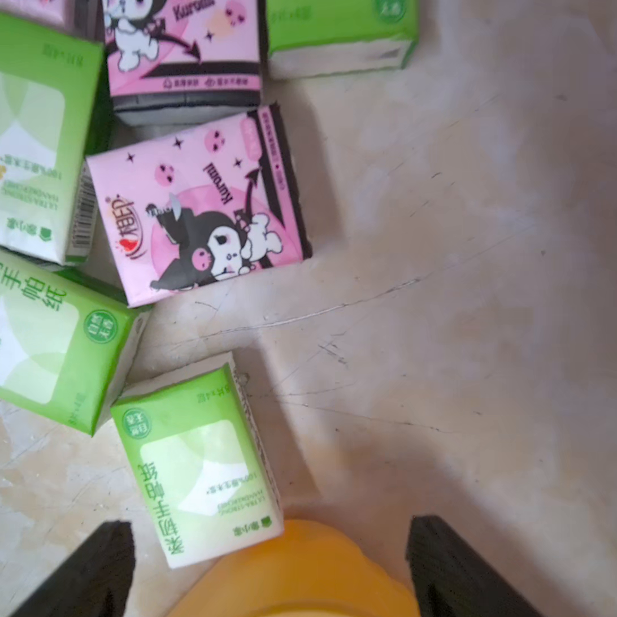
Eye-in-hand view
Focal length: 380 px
Input: Suppose the green pack @ [27, 335] and a cup placed at the exact middle of the image trade positions. Which way does the green pack @ [27, 335] travel, right or left?
Output: Right.
Input: When a scanner sweeps this picture from top to bottom, does it reach the green pack @ [27, 335] earlier than the pink pack @ [196, 191]?
Output: No.
Input: With pixel rows counted downward from the top edge, which has the smaller row number, the pink pack @ [196, 191] or the green-and-white pack @ [185, 425]?
Output: The pink pack.
Input: Is the green-and-white pack @ [185, 425] neither right of the centre nor in the exact middle of the photo?
Output: Yes.
Input: Tap the green pack @ [27, 335] on its left side, camera view. Does the green pack @ [27, 335] end up closer or farther, relative to the pink pack @ [196, 191]?
Output: Closer.
